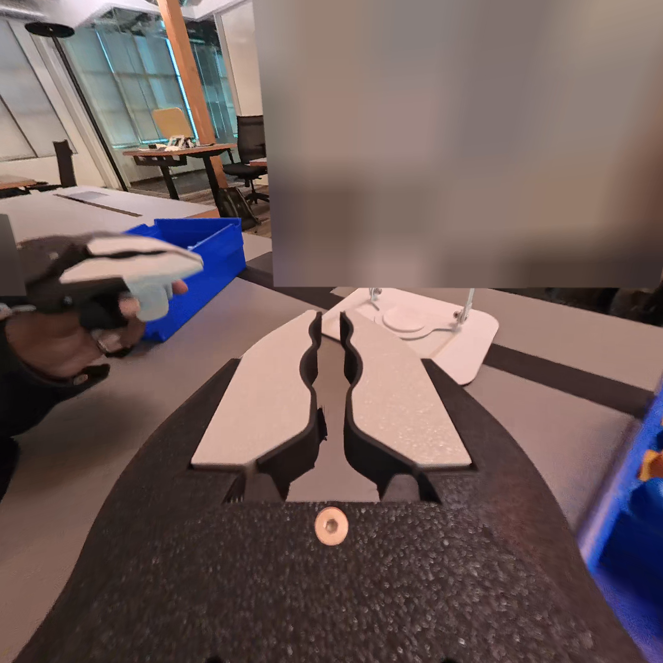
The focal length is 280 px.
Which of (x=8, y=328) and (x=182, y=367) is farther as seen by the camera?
(x=182, y=367)

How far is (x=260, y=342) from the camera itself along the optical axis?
10.3 cm

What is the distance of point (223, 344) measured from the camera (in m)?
0.402

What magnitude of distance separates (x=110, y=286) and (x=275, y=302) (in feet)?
0.954

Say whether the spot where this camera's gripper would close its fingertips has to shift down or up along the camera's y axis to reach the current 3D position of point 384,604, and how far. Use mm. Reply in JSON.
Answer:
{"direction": "down", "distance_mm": 49}

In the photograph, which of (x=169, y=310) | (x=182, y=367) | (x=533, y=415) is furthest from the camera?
(x=169, y=310)

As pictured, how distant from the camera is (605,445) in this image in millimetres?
247

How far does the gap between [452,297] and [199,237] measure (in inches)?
20.73

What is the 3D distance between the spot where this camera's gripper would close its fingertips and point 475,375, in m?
0.246

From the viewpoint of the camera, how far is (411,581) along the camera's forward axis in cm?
4.3

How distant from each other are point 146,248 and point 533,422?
385 millimetres

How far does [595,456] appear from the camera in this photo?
0.787 feet

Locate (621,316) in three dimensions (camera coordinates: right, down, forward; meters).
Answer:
(1.558, -0.079, 1.493)

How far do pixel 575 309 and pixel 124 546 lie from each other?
541mm

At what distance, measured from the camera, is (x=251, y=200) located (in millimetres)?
3977

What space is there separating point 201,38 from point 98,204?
6152 mm

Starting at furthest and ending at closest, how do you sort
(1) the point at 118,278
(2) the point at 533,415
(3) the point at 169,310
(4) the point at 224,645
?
(3) the point at 169,310, (2) the point at 533,415, (1) the point at 118,278, (4) the point at 224,645

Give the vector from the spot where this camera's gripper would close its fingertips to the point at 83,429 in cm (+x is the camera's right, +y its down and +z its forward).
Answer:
(-26.7, 11.4, 15.5)

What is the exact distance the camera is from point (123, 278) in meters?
0.206

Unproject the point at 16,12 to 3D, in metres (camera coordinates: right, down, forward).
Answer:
(-4.708, -4.765, 4.156)

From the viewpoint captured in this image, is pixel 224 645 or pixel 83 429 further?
pixel 83 429

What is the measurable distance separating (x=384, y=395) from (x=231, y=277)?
543 millimetres

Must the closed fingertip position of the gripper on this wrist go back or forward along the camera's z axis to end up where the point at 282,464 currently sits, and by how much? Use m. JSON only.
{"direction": "back", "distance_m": 0.076}

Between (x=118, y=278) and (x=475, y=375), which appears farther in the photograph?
(x=475, y=375)

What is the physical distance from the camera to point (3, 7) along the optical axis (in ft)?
13.157

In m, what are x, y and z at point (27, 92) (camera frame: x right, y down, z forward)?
(-5.263, -4.128, 4.809)

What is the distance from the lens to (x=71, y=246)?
22.7cm
